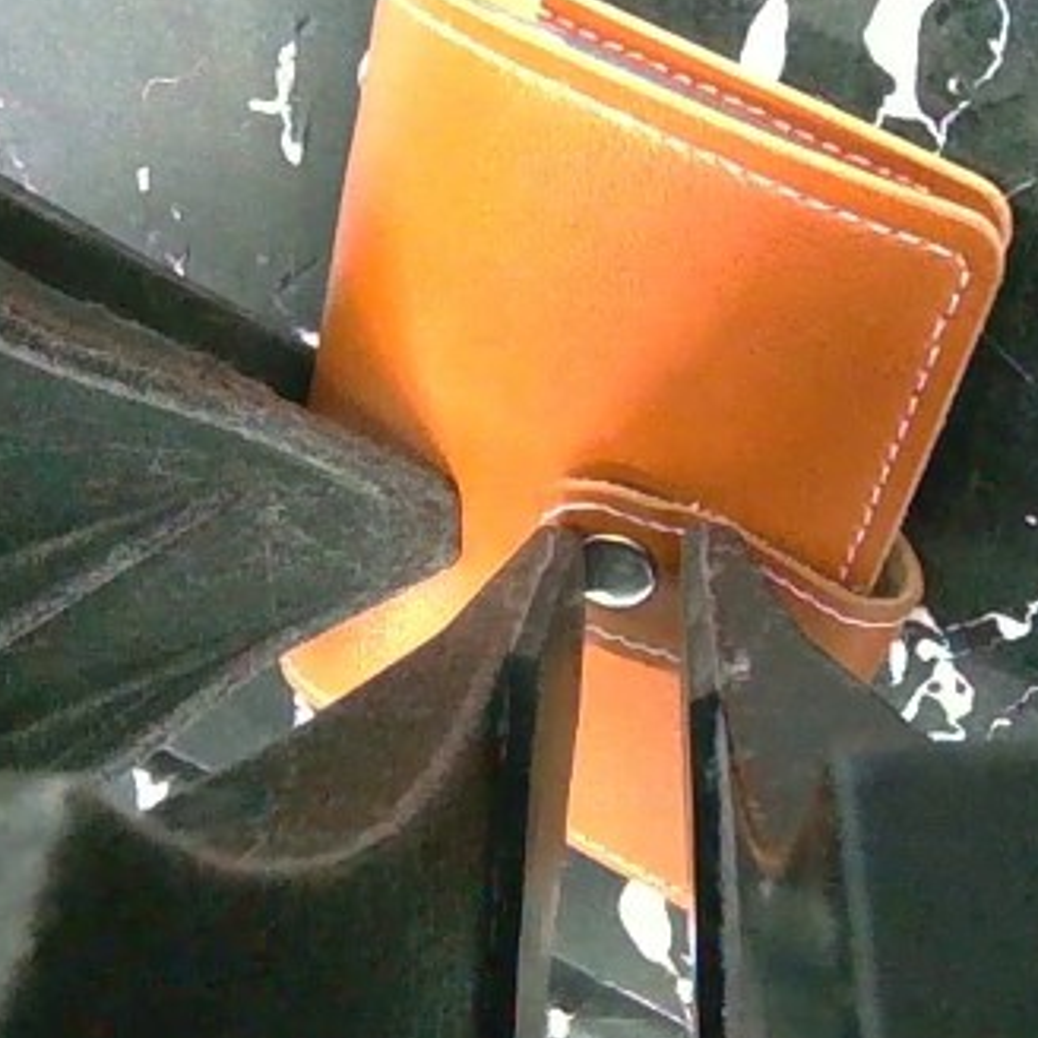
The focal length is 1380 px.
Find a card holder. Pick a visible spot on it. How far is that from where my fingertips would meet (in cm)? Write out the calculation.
Where the fingertips would meet: pixel (626, 556), depth ≈ 14.9 cm
Card holder: pixel (662, 286), depth ≈ 14.1 cm
Forward = object depth - fingertip depth = 14.1 - 14.9 = -0.8 cm
Right of the fingertips ≈ 0.4 cm
Down from the fingertips ≈ -2.9 cm
Total distance = sqrt(forward^2 + right^2 + down^2) = sqrt((-0.8)^2 + 0.4^2 + (-2.9)^2) = 3.0 cm
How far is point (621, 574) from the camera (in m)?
0.158
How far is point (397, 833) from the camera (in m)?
0.067
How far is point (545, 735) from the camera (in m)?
0.127
